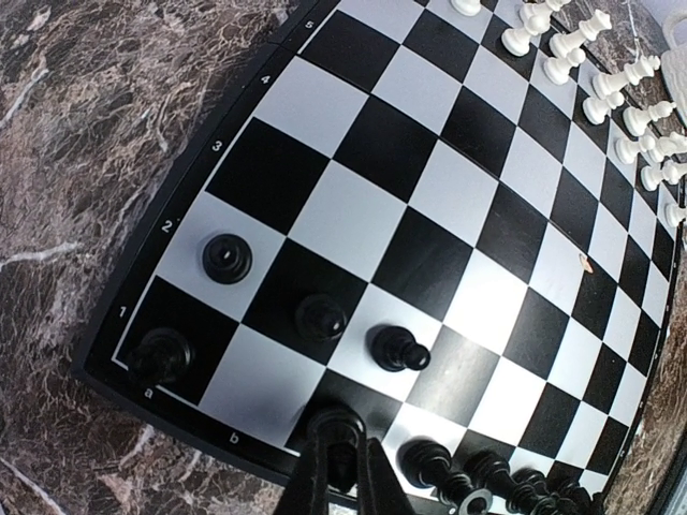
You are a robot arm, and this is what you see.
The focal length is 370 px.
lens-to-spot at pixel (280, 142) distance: 4.8 in
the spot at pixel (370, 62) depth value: 5.2 in
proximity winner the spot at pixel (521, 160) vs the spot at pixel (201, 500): the spot at pixel (201, 500)
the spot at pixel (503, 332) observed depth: 5.3 in
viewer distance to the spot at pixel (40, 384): 4.2 in
